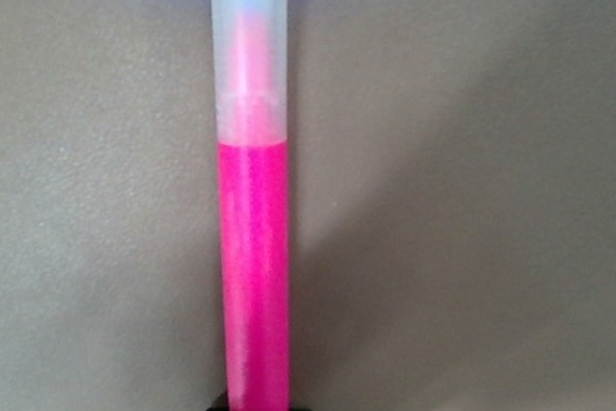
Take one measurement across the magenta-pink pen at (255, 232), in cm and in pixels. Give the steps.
Physical size ≈ 1.5 cm
Opposite edges: (220, 232), (286, 232)
Apparent size = 286 − 220 = 66 px
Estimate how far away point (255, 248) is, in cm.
12.6
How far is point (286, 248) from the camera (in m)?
0.132
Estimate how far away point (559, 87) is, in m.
0.124
